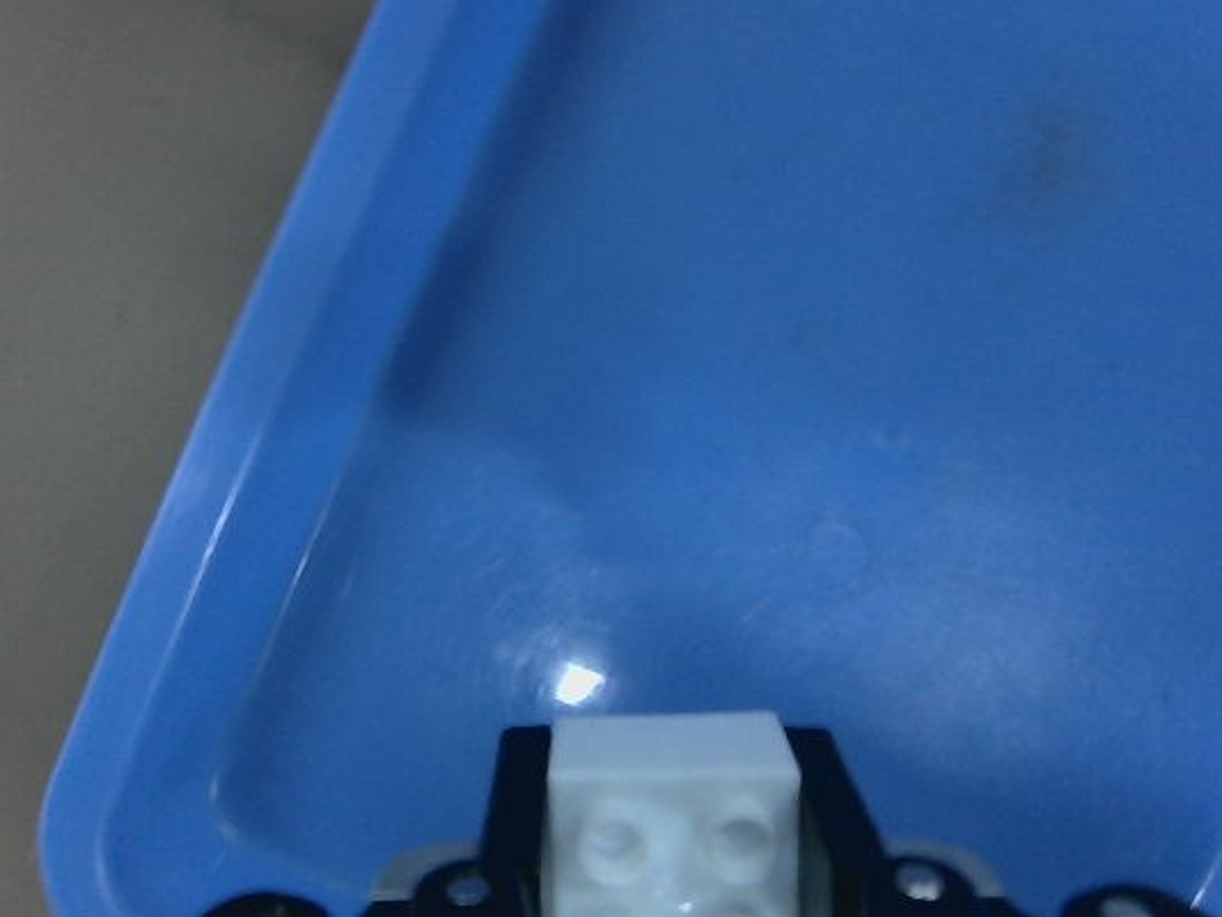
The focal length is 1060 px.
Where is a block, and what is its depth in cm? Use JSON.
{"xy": [670, 810], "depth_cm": 13.4}
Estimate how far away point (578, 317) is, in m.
0.236
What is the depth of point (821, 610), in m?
0.241
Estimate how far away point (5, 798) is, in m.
0.252
